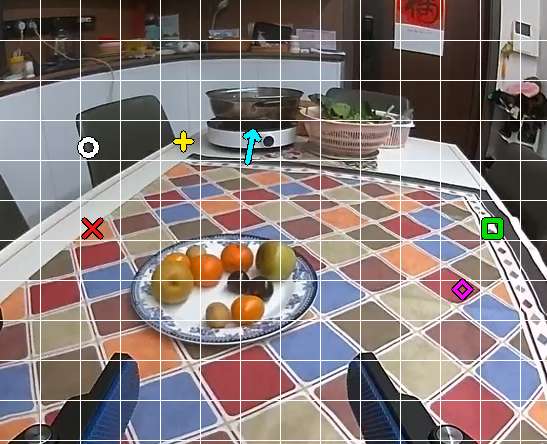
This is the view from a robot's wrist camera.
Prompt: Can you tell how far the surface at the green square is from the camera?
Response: 63 cm.

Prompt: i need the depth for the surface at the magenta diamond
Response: 46 cm.

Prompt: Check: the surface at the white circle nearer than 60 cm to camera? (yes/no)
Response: No.

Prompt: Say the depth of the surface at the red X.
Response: 58 cm.

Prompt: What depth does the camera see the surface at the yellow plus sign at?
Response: 109 cm.

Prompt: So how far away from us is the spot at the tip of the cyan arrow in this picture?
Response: 94 cm.

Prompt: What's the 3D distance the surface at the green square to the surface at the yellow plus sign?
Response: 85 cm.

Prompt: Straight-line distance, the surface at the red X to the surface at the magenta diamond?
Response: 57 cm.

